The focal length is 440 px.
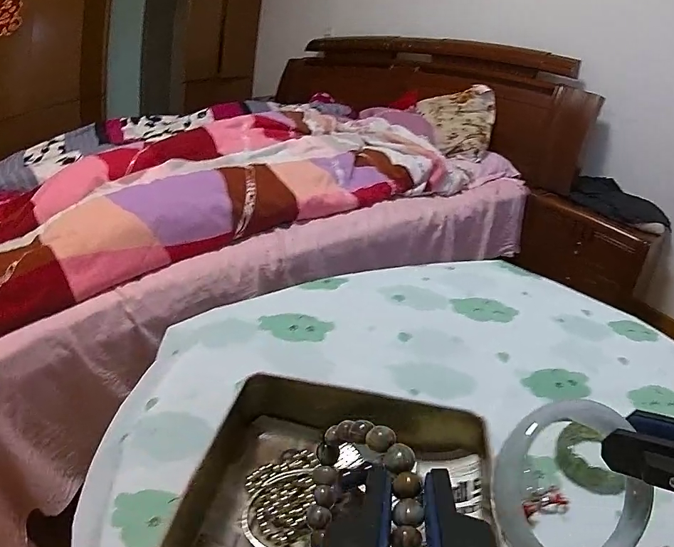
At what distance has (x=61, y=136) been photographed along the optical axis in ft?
5.39

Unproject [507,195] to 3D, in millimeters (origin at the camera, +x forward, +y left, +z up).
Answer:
(1537, -617, 313)

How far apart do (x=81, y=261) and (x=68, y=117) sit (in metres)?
2.54

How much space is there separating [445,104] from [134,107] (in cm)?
289.0

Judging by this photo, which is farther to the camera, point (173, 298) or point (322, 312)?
point (173, 298)

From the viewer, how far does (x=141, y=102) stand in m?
3.42

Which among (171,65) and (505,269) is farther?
(171,65)

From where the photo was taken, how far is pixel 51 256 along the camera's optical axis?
0.68 meters

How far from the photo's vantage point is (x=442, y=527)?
0.08 metres

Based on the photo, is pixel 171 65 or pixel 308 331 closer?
pixel 308 331

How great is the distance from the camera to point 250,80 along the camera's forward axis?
11.103 ft

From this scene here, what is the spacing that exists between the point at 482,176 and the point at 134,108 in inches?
125.93

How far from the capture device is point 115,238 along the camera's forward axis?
75.4 cm

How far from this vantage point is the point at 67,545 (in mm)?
685

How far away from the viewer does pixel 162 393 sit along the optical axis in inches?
11.72

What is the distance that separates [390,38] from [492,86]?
779 mm

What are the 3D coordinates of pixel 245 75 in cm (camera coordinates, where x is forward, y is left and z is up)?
(332.5, 79.2, 166.7)

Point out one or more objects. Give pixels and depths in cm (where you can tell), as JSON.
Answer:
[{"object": "open metal tin", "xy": [285, 392], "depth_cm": 26.2}, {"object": "brown bead bracelet", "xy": [399, 484]}]
